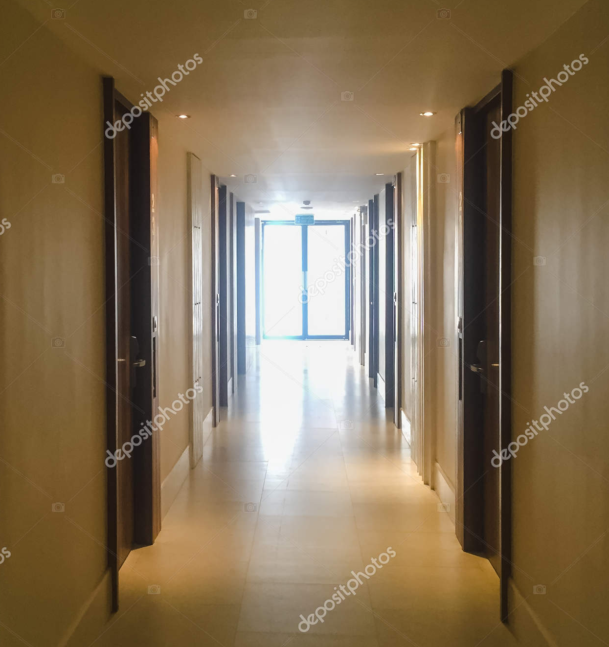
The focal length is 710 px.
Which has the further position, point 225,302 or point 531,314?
point 225,302

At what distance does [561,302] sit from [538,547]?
45.2 inches

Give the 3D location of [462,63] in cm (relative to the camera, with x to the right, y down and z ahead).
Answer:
(79, -130, 355)

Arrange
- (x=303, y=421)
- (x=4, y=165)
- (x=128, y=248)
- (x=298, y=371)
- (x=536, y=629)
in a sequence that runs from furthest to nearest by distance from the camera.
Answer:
(x=298, y=371), (x=303, y=421), (x=128, y=248), (x=536, y=629), (x=4, y=165)

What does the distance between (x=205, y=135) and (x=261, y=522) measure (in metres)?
2.95

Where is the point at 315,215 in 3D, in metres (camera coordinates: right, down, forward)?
(0.26, -2.45, 16.18)

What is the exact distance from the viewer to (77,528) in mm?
3318

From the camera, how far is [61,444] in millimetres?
3095

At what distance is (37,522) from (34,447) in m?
0.30

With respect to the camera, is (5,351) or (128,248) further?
(128,248)

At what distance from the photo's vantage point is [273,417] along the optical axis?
8527 mm

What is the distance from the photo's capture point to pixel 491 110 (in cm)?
425

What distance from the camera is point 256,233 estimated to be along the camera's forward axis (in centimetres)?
1623

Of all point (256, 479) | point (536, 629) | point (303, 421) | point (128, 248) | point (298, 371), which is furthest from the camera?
point (298, 371)

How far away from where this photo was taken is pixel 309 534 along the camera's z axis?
4.69m

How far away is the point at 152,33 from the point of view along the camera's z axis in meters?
3.08

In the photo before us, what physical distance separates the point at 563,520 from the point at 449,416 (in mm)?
2388

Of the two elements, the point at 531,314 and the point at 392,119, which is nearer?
the point at 531,314

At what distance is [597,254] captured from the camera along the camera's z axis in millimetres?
2529

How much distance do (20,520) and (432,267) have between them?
4075 mm

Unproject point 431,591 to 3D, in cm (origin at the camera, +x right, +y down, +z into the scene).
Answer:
(69, 146, 387)

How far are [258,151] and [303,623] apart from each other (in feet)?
13.9

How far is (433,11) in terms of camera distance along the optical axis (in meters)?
2.83
